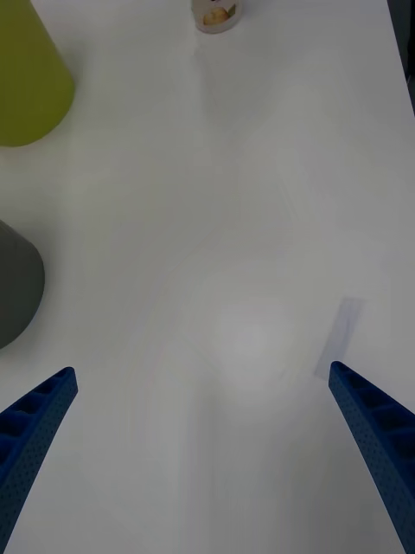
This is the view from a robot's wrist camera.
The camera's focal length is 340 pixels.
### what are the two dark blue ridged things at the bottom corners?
they look like the fingers of the gripper.

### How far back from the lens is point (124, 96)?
The camera is 19.1 in from point (124, 96).

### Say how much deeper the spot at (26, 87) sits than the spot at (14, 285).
Depth difference is 2.8 in.

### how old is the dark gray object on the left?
can't tell from the photo.

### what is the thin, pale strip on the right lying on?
it's lying on the white surface.

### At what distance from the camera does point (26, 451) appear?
Roughly 4.4 in.

